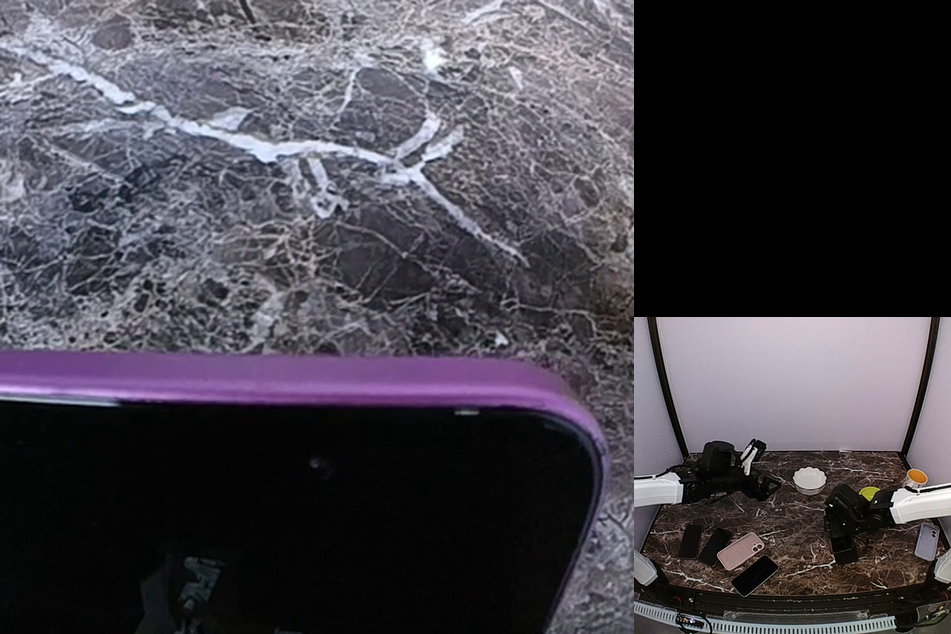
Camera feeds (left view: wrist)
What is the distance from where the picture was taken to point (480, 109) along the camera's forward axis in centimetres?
18.8

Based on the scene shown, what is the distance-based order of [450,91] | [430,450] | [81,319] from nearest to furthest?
[430,450] → [81,319] → [450,91]

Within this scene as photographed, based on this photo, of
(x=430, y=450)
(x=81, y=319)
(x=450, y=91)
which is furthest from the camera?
(x=450, y=91)

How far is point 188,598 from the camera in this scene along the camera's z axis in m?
0.058

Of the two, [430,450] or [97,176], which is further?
[97,176]

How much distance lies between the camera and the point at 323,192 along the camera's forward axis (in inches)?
7.02

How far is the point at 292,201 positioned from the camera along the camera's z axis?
0.581 ft

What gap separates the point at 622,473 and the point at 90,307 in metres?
0.173

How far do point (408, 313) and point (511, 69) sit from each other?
10.0 cm

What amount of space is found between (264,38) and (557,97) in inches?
4.17

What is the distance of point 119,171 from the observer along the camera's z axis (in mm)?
177

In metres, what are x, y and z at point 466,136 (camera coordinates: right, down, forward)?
(0.050, -0.060, 0.185)

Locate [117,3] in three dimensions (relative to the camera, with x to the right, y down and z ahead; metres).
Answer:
(-0.072, -0.119, 0.192)

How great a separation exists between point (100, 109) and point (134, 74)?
0.057 ft

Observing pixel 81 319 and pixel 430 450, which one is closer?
pixel 430 450

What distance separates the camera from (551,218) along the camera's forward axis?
181 mm

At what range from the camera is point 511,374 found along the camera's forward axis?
4.9cm

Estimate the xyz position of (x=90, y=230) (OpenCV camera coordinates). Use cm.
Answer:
(-7.0, -2.8, 17.3)

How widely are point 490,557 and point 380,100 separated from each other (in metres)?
0.162

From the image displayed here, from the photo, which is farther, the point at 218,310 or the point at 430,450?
the point at 218,310

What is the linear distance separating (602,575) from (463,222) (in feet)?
0.391

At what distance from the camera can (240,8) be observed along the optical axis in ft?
0.632

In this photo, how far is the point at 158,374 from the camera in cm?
4.7
